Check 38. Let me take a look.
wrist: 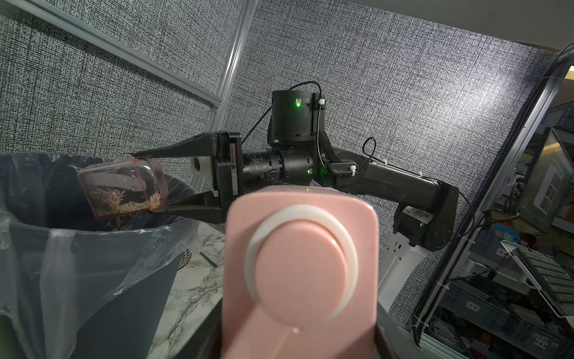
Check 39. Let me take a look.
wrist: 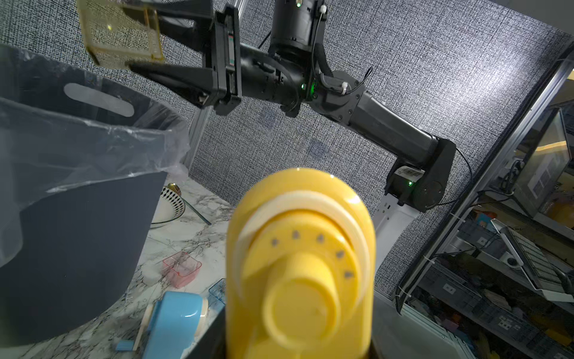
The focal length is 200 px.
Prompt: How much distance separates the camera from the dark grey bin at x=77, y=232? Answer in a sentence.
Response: The image puts the dark grey bin at x=77, y=232 at a depth of 19.4 cm.

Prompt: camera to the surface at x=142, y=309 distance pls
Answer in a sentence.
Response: The surface at x=142, y=309 sits 32.7 cm from the camera.

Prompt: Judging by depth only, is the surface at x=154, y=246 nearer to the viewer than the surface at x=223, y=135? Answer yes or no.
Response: Yes

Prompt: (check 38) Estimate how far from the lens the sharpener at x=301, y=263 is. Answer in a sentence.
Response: The estimated depth of the sharpener at x=301, y=263 from the camera is 6.2 cm.

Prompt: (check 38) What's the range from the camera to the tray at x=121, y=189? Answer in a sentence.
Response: The estimated depth of the tray at x=121, y=189 from the camera is 18.9 cm.

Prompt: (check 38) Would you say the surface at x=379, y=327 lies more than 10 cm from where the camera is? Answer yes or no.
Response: No

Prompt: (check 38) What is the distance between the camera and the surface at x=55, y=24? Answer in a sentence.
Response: In camera coordinates, the surface at x=55, y=24 has a depth of 36.0 cm.

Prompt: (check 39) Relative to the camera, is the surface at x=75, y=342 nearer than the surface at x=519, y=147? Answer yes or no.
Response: Yes

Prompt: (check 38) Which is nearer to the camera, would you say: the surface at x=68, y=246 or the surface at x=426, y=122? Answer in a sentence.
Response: Checking the surface at x=68, y=246 against the surface at x=426, y=122, the one with less depth is the surface at x=68, y=246.

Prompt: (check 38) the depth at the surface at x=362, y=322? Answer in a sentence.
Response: The camera is separated from the surface at x=362, y=322 by 6.8 cm.

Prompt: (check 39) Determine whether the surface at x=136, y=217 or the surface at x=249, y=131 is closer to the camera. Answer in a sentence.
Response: Of the surface at x=136, y=217 and the surface at x=249, y=131, the camera is closer to the surface at x=136, y=217.

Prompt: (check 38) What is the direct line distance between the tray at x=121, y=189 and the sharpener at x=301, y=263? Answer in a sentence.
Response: In the real scene, the tray at x=121, y=189 and the sharpener at x=301, y=263 are separated by 20.9 cm, point to point.

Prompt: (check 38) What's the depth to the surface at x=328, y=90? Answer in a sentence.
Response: Relative to the camera, the surface at x=328, y=90 sits at a depth of 72.0 cm.

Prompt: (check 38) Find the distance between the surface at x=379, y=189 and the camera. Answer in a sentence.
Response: The image puts the surface at x=379, y=189 at a depth of 32.6 cm.

